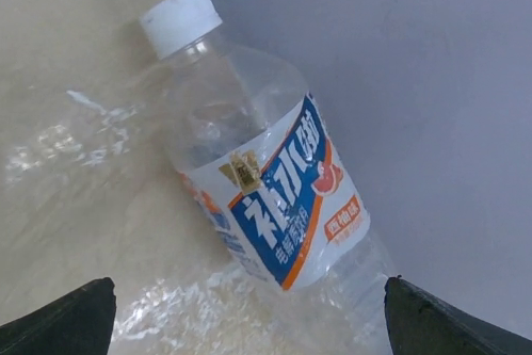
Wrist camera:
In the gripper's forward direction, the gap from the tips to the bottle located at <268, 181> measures 6.2 centimeters.
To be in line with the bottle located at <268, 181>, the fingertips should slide 0.8 centimeters to the right.
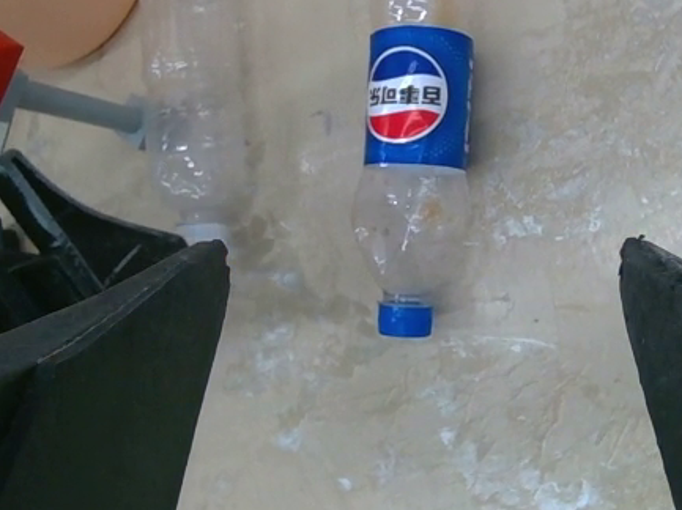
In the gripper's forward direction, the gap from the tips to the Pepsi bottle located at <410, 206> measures 15.7 centimeters.
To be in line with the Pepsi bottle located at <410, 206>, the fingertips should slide 0.6 centimeters to the left.
